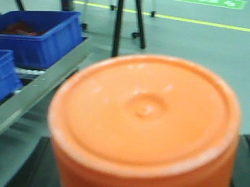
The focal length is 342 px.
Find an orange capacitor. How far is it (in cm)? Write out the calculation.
Location: (145, 146)
Opposite edges: (54, 148), (236, 148)
Size in pixels = 236 - 54 = 182 px
Real size ≈ 4.1 cm
Depth = focal length * real size / size in pixels = 342 * 4.1 / 182 = 7.7 cm
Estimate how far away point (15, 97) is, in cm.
127.5
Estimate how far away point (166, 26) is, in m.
3.061
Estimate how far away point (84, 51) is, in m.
1.734
